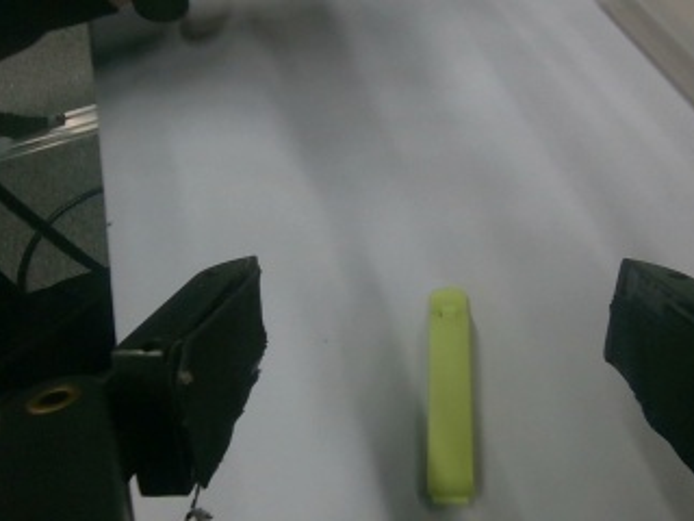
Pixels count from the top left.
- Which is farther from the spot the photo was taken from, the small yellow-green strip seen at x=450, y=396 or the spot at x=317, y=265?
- the spot at x=317, y=265
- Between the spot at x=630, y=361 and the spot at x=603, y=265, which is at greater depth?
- the spot at x=603, y=265
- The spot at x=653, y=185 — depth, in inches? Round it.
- 7 in
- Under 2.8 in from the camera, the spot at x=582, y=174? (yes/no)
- no
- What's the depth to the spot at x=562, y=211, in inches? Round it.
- 7 in
